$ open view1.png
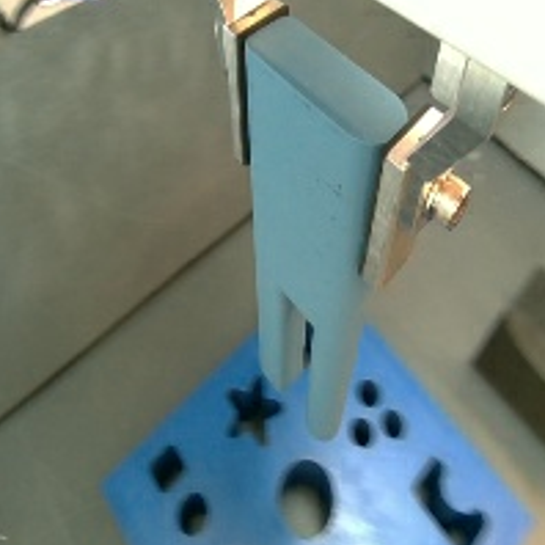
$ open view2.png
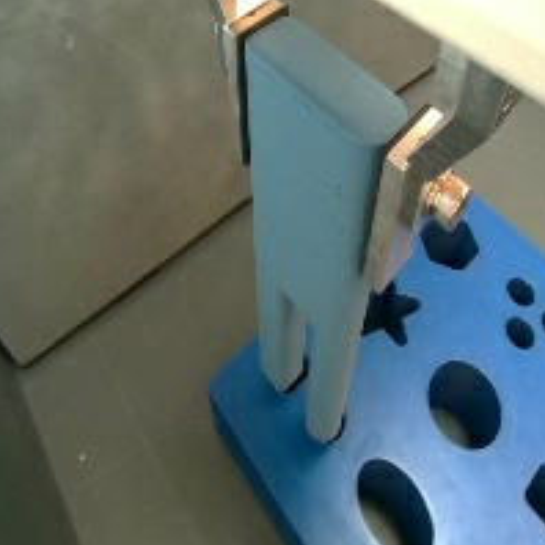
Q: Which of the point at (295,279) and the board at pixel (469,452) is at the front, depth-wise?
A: point at (295,279)
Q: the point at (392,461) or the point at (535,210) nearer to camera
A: point at (392,461)
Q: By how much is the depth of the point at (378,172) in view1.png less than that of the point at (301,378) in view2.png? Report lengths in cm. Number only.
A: 14.8
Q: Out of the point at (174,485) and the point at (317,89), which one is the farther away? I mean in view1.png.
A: point at (174,485)
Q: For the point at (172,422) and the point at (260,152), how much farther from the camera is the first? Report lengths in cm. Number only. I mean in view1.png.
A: 18.5
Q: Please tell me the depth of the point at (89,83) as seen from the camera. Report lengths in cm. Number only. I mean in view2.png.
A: 31.2
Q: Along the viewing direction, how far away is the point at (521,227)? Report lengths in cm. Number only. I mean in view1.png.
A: 49.5
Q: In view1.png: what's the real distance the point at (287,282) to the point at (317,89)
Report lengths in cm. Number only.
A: 7.1
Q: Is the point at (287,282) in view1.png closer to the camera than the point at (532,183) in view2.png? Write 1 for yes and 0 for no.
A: 1
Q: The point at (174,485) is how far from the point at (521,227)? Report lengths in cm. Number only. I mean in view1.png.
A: 43.7
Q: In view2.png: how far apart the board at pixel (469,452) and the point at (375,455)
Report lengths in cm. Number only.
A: 5.2
